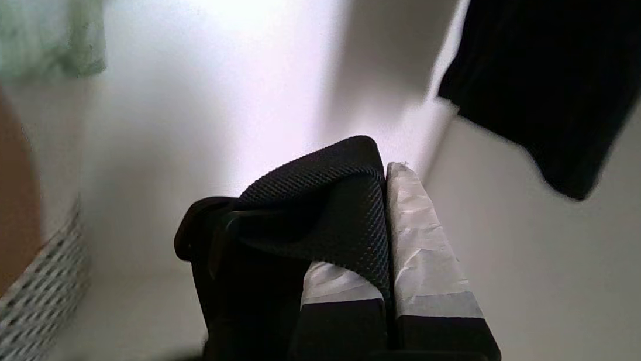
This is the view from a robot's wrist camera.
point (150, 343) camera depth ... 57.2 cm
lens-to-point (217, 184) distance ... 59.6 cm
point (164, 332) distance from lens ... 59.5 cm
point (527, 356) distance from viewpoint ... 55.0 cm
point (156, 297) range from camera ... 62.3 cm
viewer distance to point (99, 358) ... 52.3 cm
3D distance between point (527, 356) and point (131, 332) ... 60.0 cm
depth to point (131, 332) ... 57.6 cm
